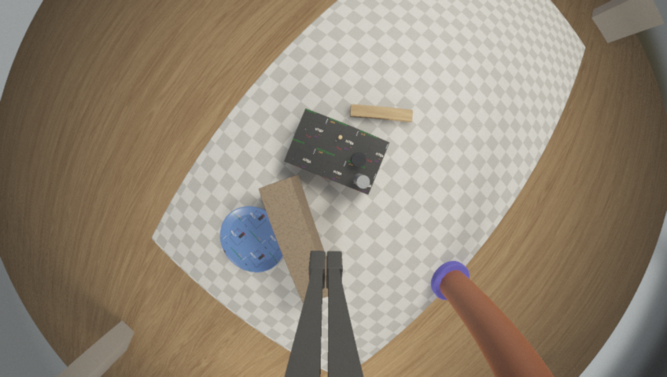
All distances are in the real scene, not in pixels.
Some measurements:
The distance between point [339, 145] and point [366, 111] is 85 mm.
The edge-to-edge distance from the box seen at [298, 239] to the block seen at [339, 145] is 15 mm.
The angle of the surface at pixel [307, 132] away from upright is 90°.
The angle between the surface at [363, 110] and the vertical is 90°.
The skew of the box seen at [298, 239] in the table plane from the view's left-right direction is 72°.
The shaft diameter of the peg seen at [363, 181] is 19 mm.
